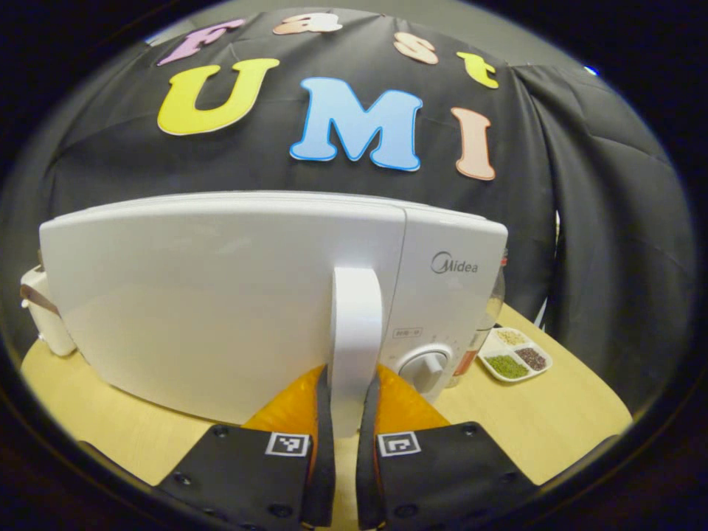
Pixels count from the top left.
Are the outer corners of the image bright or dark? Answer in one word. Dark
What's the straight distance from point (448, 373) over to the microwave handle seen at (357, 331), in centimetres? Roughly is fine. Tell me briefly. Around 12 cm, point to point.
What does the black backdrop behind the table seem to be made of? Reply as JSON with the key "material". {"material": "fabric"}
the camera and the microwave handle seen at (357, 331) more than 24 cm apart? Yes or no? no
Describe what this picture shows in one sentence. A gripper with orange and black fingers is at the handle of a white Midea microwave on a light wooden table, with colourful letters on a black curtain behind it.
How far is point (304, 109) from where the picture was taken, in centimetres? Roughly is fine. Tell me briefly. Its depth is about 51 cm.
